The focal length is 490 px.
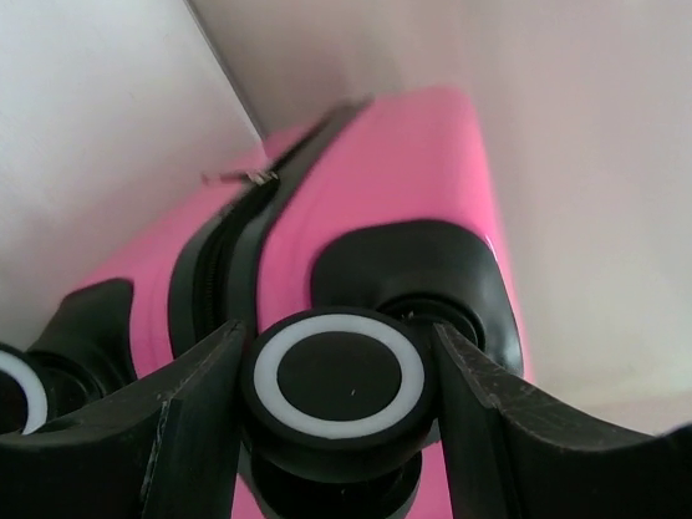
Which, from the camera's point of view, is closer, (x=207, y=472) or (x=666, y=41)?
(x=207, y=472)

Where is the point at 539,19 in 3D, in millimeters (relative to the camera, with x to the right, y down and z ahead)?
(190, -235, 477)

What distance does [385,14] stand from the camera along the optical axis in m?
0.492

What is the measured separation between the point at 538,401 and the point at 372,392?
0.153ft

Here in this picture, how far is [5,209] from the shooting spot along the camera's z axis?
0.835 ft

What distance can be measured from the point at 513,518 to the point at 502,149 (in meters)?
0.562

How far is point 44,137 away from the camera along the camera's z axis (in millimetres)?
287

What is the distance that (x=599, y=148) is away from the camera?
22.11 inches

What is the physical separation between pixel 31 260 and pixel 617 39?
1.754 feet

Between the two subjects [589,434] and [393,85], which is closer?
[589,434]

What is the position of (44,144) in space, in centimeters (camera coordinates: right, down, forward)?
(-17.3, -6.5, 28.6)

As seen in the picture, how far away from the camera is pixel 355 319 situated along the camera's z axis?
13.9cm

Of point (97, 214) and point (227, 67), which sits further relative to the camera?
point (227, 67)

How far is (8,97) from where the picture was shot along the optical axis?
0.273 m

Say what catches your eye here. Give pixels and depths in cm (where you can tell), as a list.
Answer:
- black wheel (339, 376): 12.5 cm
- pink shell (398, 162)

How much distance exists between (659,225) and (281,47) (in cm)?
52.1

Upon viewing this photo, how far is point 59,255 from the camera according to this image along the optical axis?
277 mm

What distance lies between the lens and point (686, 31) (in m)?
0.464
